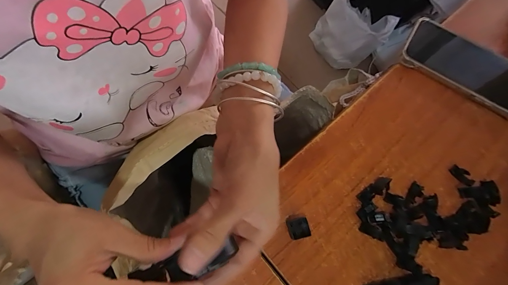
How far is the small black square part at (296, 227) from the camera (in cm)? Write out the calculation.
Edges: (294, 215), (301, 239)
Actual span ≈ 2.6 cm
Span in pixels = √((301 − 294)² + (239 − 215)²) = 25 px
Focal length ≈ 250 px
Depth = focal length × actual span ÷ span in pixels = 250 × 2.6 ÷ 25 = 26.0 cm
